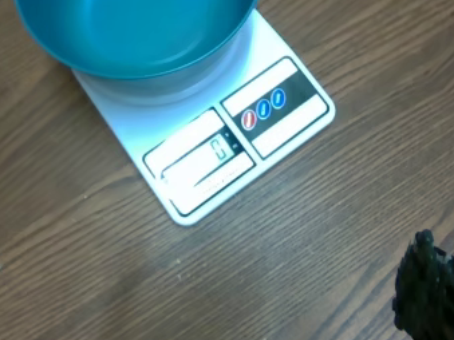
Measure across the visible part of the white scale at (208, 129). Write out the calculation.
True span ≈ 15.3 cm
Opposite edges: (127, 153), (287, 44)
Span in pixels = √((287 − 127)² + (153 − 44)²) = 194 px
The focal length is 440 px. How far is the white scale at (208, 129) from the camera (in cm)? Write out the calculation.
Depth = focal length × true span ÷ span in pixels = 440 × 15.3 ÷ 194 = 34.7 cm
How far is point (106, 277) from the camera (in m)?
0.321
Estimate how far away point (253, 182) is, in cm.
33.7
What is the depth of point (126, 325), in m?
0.310
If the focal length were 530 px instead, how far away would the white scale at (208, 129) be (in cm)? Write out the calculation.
Depth = focal length × true span ÷ span in pixels = 530 × 15.3 ÷ 194 = 41.8 cm
